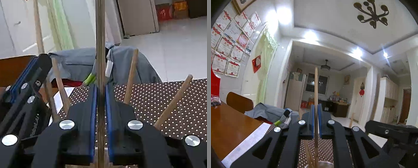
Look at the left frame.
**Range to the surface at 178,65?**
about 2.26 m

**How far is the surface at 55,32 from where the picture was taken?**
about 2.55 m

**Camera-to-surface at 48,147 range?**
about 0.07 m

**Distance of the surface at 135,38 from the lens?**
about 3.70 m

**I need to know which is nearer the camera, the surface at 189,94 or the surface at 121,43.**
the surface at 189,94

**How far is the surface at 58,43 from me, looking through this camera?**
about 2.60 m

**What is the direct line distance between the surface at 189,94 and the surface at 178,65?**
about 1.96 m

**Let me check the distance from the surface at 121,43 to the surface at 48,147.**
about 3.81 m

